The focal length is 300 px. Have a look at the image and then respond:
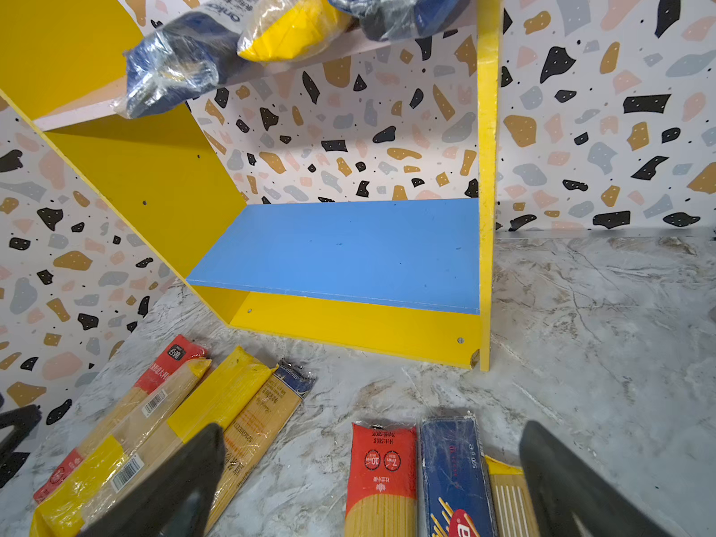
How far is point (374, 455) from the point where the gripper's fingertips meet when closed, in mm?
324

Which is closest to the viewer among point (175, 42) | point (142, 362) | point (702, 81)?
point (175, 42)

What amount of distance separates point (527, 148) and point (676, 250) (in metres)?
0.28

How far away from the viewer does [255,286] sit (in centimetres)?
47.8

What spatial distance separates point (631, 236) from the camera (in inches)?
19.83

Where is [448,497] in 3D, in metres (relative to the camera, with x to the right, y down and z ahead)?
(0.097, 0.227, 0.316)

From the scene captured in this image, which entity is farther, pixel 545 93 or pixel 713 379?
pixel 545 93

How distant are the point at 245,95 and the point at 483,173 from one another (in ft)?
1.77

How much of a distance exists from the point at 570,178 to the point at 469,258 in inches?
11.39

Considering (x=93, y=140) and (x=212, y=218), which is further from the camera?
(x=212, y=218)

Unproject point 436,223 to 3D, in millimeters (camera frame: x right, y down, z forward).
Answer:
(120, -63, 449)

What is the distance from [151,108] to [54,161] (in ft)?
2.24

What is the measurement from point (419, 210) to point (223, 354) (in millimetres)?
452

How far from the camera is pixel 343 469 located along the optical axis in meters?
0.40

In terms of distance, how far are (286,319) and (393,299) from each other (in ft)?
0.95

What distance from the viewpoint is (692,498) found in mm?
288

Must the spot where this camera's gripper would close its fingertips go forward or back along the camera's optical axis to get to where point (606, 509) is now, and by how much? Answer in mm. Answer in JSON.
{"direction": "back", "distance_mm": 36}

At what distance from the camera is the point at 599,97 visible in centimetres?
41.8

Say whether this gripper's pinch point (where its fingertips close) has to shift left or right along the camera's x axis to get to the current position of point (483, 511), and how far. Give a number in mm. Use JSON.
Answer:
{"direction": "right", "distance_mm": 124}

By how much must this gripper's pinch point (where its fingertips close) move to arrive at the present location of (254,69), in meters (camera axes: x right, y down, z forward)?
(-0.071, -0.172, 0.105)

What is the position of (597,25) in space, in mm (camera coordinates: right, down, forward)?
(310, -294, 370)

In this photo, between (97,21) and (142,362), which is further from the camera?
(142,362)

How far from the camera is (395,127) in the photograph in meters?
0.55

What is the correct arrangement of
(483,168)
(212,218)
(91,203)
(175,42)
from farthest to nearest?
(91,203) → (212,218) → (483,168) → (175,42)

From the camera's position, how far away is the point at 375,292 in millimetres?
399

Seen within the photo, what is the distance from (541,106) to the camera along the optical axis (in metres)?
0.45

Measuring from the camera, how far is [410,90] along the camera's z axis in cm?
49.6
